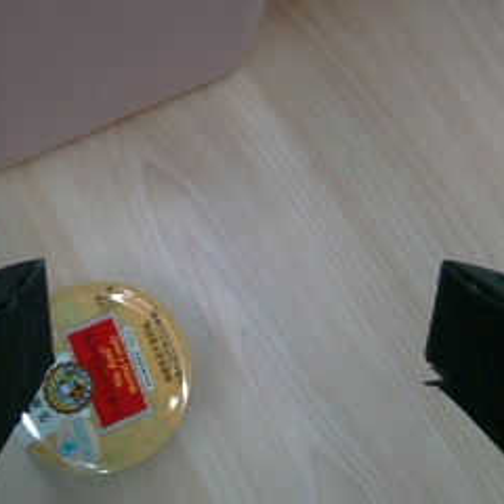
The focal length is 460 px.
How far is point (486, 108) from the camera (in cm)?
24.4
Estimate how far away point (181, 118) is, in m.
0.220
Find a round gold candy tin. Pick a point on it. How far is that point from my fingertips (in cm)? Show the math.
Where the fingertips would meet: pixel (234, 278), depth ≈ 11.2 cm
Round gold candy tin: pixel (106, 414), depth ≈ 16.6 cm
Ahead = object depth - fingertip depth = 16.6 - 11.2 = 5.4 cm
Right of the fingertips ≈ -4.2 cm
Down from the fingertips ≈ 5.3 cm
Straight-line distance = sqrt(ahead^2 + right^2 + down^2) = sqrt(5.4^2 + (-4.2)^2 + 5.3^2) = 8.7 cm
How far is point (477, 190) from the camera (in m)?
0.232
